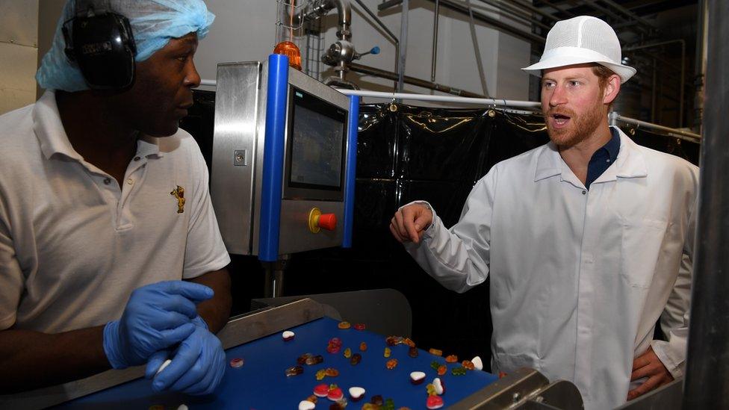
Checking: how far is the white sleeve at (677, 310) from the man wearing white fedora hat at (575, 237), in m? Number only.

0.286

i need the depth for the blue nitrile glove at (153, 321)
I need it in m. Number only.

0.675

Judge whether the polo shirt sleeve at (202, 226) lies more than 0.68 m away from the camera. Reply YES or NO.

YES.

